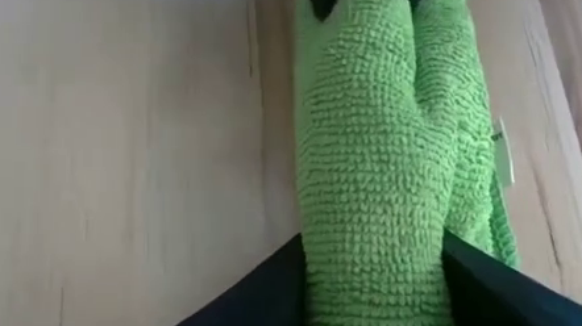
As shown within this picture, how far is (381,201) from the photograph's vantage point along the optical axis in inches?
3.17

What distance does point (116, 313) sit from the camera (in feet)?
0.34

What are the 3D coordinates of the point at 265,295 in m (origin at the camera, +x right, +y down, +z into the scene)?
(-0.004, 0.022, 0.070)

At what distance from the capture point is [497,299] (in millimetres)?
66

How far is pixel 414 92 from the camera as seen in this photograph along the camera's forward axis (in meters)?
0.09

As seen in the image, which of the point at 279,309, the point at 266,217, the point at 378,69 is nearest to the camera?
the point at 279,309

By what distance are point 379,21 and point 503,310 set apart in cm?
6.4

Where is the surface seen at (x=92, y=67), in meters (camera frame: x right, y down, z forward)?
(-0.054, -0.026, 0.122)

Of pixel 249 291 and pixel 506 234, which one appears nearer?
pixel 249 291

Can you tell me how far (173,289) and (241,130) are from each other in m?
0.04

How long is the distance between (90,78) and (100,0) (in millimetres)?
24

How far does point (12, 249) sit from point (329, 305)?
3.12 inches

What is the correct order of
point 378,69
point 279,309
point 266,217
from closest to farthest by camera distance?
point 279,309 < point 378,69 < point 266,217

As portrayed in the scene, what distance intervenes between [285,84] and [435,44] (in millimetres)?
43

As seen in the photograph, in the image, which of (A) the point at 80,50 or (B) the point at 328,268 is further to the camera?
(A) the point at 80,50

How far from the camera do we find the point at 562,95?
12.4 cm

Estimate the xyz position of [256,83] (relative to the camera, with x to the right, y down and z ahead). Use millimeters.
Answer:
(-9, -22, 121)

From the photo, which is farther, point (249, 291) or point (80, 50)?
point (80, 50)

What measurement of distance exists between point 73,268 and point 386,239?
7.6 centimetres

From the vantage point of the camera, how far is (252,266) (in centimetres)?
10.6

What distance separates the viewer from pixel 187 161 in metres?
0.11

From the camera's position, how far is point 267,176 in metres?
0.11

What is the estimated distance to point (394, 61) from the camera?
91mm
